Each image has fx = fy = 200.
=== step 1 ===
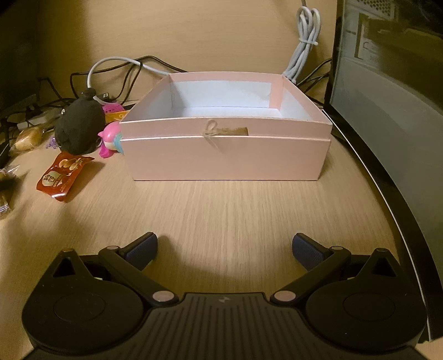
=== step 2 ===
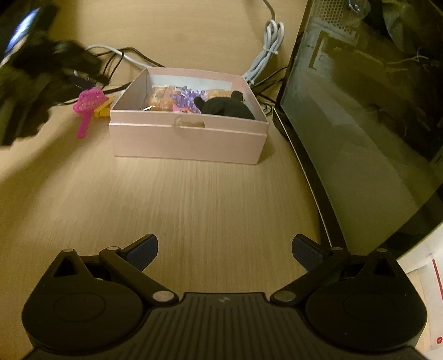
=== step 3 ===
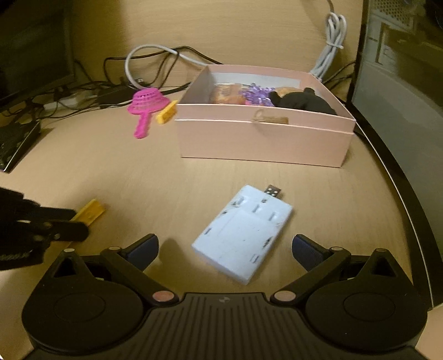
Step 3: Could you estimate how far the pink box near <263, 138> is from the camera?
8.6 inches.
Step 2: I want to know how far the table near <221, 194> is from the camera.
9.6 inches.
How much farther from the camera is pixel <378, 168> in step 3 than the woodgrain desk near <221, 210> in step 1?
2.0 inches.
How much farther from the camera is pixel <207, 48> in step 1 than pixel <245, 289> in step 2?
6.3 inches.
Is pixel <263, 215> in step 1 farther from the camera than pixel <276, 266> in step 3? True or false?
True.
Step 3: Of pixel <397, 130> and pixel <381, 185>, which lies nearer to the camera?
Pixel <397, 130>.
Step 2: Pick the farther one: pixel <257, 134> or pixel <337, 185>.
Pixel <257, 134>.
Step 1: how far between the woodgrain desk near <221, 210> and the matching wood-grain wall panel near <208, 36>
12.9 inches.
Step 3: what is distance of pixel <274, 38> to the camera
13.0 inches.
